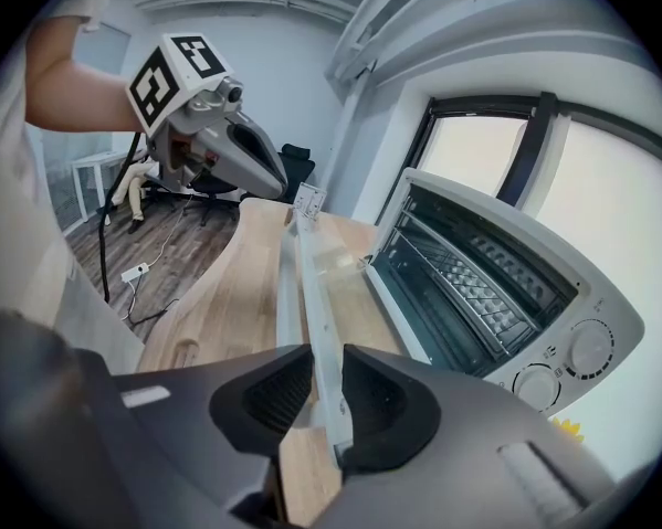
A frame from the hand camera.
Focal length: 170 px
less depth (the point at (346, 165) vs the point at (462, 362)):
point at (462, 362)
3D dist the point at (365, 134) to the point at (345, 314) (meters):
1.862
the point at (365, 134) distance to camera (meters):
1.442
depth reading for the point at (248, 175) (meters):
0.130
